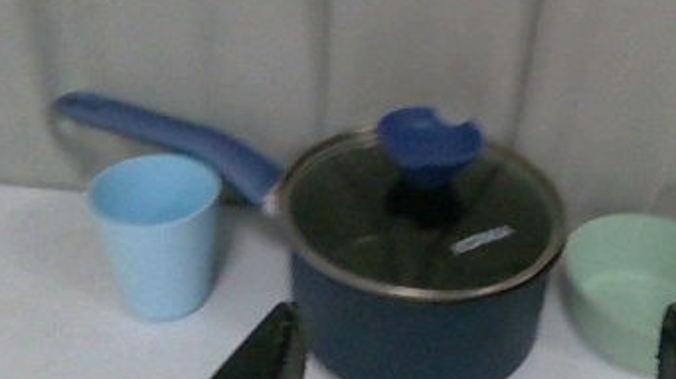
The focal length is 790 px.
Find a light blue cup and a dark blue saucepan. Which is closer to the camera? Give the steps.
Light blue cup: at (153, 202), depth ≈ 50.2 cm
Dark blue saucepan: at (418, 210), depth ≈ 45.1 cm
Comparison: 45.1 < 50.2
Answer: dark blue saucepan
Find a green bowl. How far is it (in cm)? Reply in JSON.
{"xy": [633, 265], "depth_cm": 55.2}
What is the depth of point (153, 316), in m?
0.489
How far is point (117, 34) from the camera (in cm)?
49.8
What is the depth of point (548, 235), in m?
0.446
